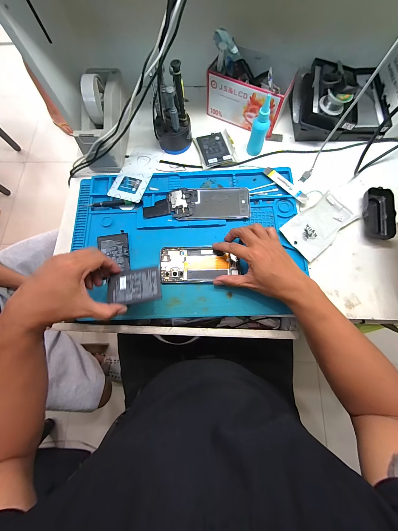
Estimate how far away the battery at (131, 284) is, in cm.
35.4
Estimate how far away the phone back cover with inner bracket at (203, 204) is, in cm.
44.2
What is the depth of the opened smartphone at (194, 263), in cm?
41.4
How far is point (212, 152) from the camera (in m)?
0.485
